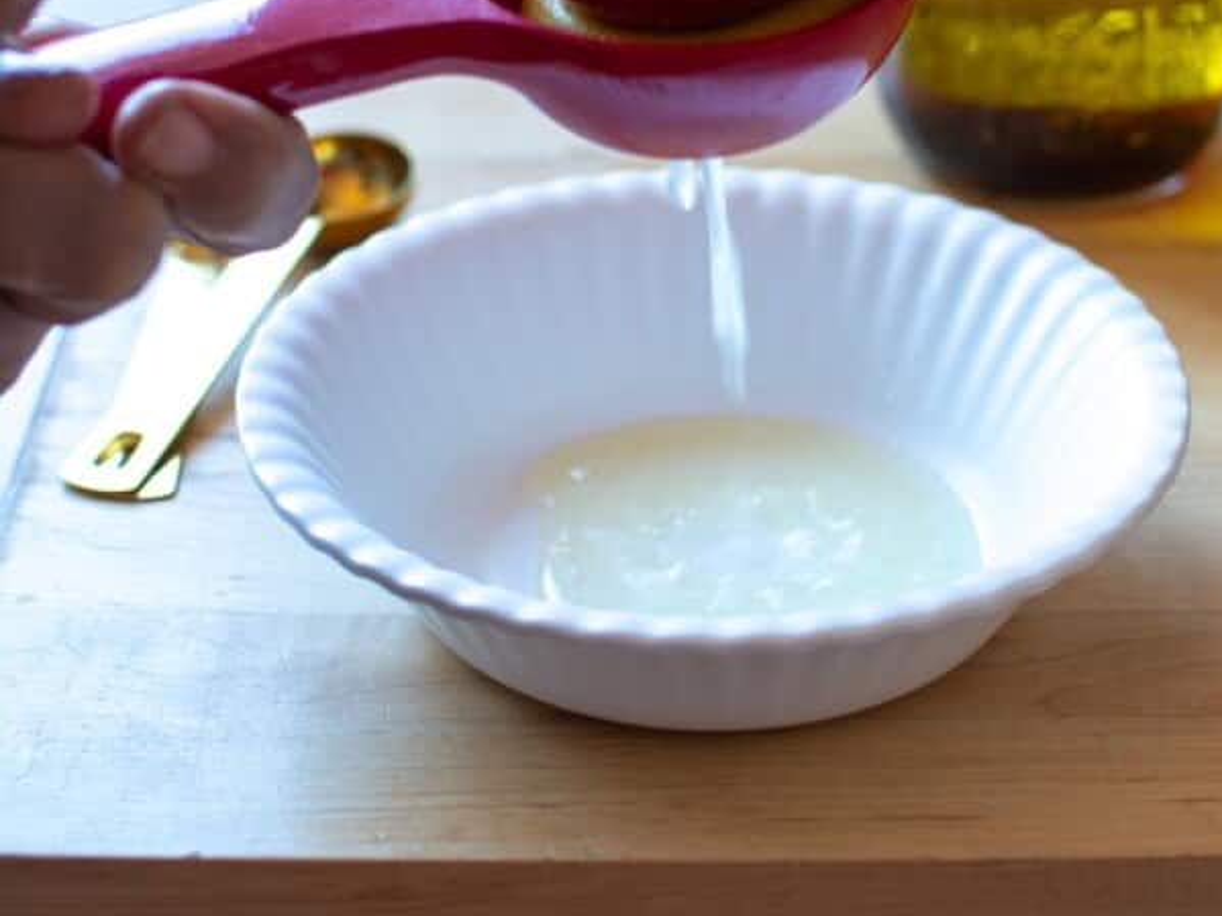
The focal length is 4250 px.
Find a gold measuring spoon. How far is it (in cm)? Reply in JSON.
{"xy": [225, 319], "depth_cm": 76.8}
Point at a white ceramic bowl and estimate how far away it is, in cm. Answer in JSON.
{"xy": [631, 339], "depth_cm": 75.2}
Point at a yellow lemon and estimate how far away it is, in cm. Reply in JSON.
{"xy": [766, 25], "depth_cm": 66.9}
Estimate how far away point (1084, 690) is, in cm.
67.6
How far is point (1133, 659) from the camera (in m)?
0.683
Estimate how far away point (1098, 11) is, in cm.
80.5
